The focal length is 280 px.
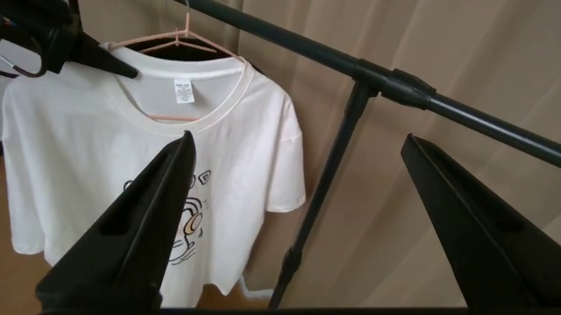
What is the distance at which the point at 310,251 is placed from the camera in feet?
3.179

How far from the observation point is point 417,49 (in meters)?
0.500

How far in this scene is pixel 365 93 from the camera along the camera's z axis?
321mm

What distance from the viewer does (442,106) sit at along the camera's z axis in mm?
284

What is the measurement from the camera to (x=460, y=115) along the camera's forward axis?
0.279 m

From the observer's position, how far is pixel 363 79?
313mm
